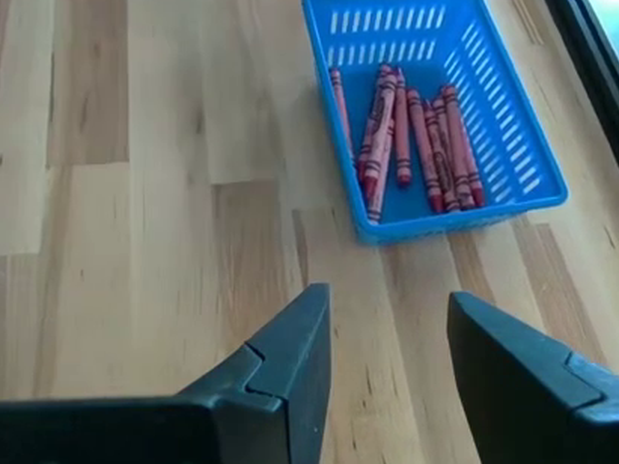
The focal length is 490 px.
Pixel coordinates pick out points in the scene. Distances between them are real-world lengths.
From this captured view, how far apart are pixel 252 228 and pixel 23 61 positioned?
176mm

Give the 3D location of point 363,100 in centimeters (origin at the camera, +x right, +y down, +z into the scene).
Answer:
(3.6, -8.7, 31.8)

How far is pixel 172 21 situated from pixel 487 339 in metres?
0.321

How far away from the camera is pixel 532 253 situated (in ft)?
0.948

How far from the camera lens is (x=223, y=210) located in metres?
0.283

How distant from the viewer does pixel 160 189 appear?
0.285 meters

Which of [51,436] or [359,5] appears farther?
[359,5]

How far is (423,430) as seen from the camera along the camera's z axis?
24.5 cm

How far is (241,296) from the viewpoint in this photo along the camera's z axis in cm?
26.5

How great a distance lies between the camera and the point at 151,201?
0.923 feet

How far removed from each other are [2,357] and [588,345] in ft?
1.005

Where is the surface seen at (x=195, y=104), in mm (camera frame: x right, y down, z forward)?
(-70, -79, 309)

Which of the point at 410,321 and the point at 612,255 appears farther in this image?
the point at 612,255

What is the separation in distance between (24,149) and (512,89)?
0.278 meters

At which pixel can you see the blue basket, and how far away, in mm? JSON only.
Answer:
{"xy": [484, 94], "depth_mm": 292}

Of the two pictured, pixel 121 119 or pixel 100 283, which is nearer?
pixel 100 283

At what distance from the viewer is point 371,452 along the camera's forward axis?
240 millimetres

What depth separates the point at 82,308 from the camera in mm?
256
